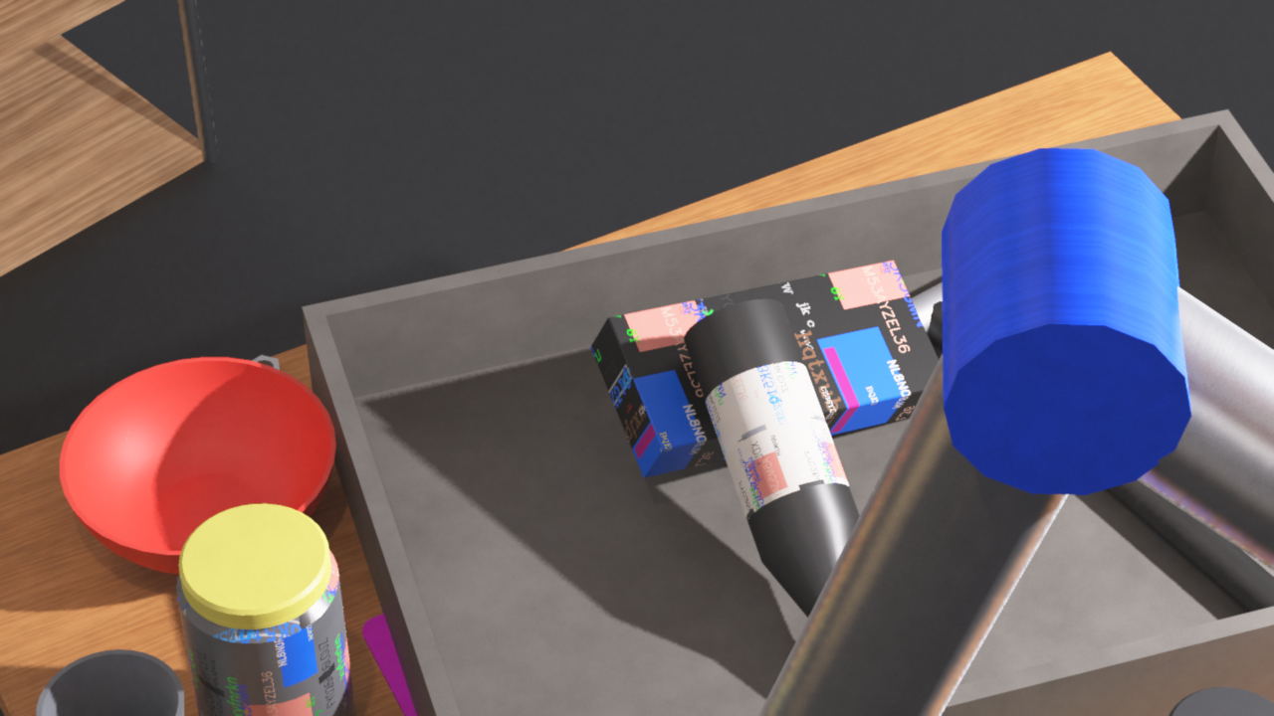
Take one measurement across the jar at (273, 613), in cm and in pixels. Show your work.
Real size ≈ 8.2 cm
Opposite edges: (182, 624), (341, 605)
Size in pixels = sqrt((341 - 182)^2 + (624 - 605)^2) = 160 px
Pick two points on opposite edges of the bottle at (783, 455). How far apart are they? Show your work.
Real size ≈ 6.0 cm
Opposite edges: (730, 475), (831, 438)
Size in pixels = sqrt((831 - 730)^2 + (475 - 438)^2) = 108 px
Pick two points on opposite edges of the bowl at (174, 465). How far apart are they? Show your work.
Real size ≈ 15.5 cm
Opposite edges: (73, 509), (320, 402)
Size in pixels = sqrt((320 - 73)^2 + (509 - 402)^2) = 269 px
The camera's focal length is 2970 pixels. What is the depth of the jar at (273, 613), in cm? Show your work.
Depth = focal length * real size / size in pixels = 2970 * 8.2 / 160 = 152.2 cm
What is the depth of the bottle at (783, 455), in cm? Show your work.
Depth = focal length * real size / size in pixels = 2970 * 6.0 / 108 = 165.0 cm
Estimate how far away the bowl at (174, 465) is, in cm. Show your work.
Depth = focal length * real size / size in pixels = 2970 * 15.5 / 269 = 171.1 cm
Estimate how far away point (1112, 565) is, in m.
1.70
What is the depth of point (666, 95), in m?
2.98
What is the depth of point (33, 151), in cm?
291.4
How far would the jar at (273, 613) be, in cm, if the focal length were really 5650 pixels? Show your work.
Depth = focal length * real size / size in pixels = 5650 * 8.2 / 160 = 289.6 cm
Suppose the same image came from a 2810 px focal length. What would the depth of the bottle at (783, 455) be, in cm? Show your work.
Depth = focal length * real size / size in pixels = 2810 * 6.0 / 108 = 156.1 cm
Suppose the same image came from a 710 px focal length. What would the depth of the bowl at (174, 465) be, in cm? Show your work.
Depth = focal length * real size / size in pixels = 710 * 15.5 / 269 = 40.9 cm
